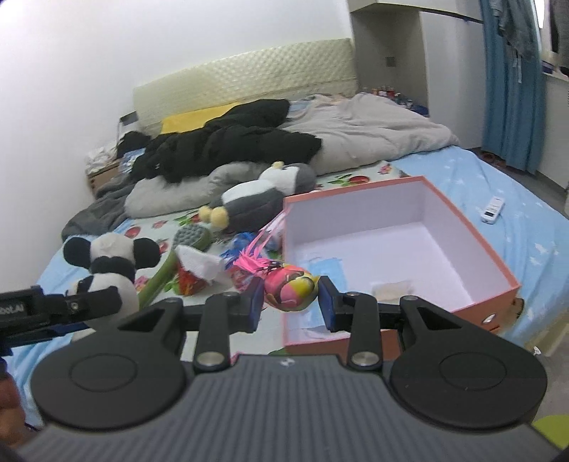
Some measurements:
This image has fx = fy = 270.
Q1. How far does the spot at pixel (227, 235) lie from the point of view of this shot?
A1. 67.8cm

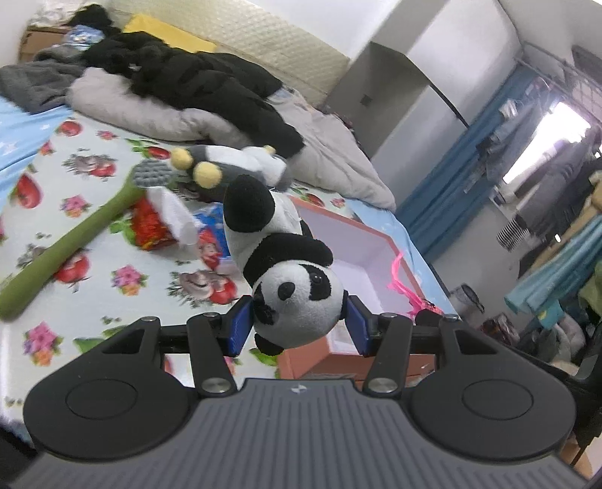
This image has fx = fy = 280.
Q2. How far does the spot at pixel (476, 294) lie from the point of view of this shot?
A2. 209.8cm

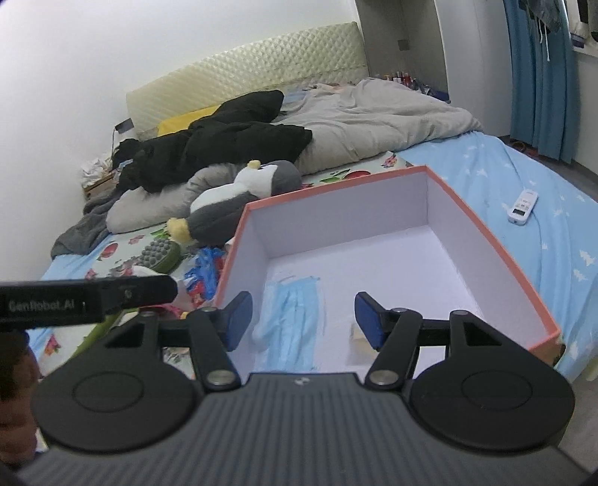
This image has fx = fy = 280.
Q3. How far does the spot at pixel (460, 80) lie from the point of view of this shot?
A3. 149.4cm

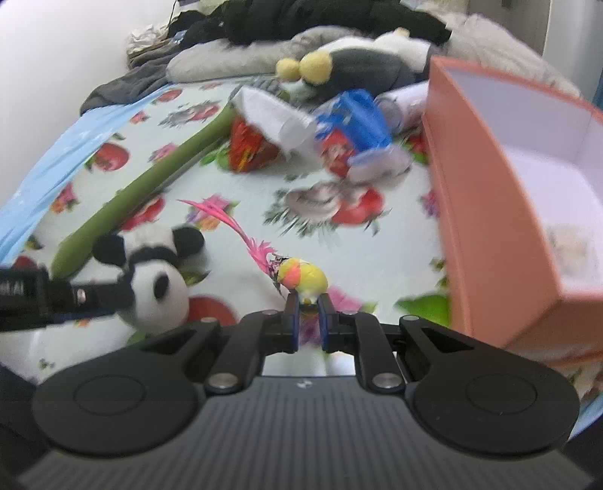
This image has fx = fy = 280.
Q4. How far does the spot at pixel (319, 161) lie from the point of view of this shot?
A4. 33.6cm

